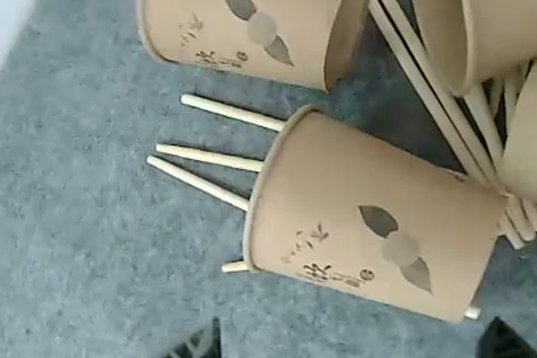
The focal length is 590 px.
Q: Width across the tipped paper cup, please.
A: 61 mm
Q: how long is the tipped paper cup
A: 90 mm
Q: From this vantage point, how far off is the tipped paper cup?
A: 214 mm
